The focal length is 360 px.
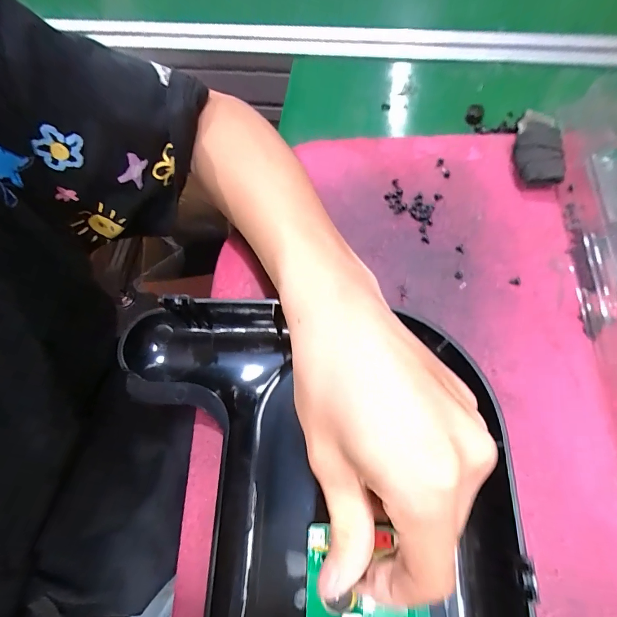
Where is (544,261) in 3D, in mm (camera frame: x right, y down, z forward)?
(165, -33, 253)

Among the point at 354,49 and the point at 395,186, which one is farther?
the point at 354,49

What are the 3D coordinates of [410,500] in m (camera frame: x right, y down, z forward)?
(0.032, 0.061, 0.115)

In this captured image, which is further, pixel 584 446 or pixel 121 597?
pixel 121 597

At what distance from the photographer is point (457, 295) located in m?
0.25

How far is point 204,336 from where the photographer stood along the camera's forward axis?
0.756 feet

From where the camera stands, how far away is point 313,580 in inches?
7.21

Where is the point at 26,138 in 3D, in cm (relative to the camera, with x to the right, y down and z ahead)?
(-16.4, -9.9, 21.0)

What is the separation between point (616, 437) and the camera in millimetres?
206

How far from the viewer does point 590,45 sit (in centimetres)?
32.4

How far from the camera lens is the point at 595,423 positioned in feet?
0.69

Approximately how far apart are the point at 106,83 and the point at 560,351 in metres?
0.33

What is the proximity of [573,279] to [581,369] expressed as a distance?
0.202 ft

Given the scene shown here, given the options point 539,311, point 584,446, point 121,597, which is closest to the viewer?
point 584,446

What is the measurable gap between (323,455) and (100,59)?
0.27 metres

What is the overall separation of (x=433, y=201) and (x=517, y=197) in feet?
0.20

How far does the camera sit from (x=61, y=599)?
298 millimetres

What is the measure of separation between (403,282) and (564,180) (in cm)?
14.5

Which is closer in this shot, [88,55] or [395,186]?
[88,55]

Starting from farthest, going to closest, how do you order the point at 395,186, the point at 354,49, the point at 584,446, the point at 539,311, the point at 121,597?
the point at 354,49
the point at 121,597
the point at 395,186
the point at 539,311
the point at 584,446

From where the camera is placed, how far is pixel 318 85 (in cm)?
37.4

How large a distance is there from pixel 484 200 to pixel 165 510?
0.40 m

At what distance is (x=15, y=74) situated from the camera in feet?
0.62
